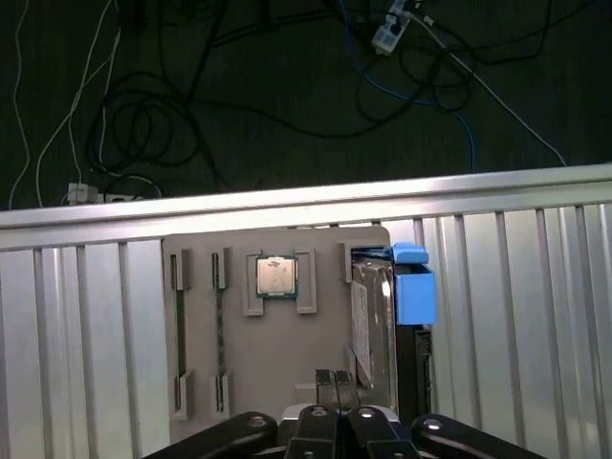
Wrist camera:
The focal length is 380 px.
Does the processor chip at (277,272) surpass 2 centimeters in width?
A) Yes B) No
A)

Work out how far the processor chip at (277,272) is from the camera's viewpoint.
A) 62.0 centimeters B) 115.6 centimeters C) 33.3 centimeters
C)

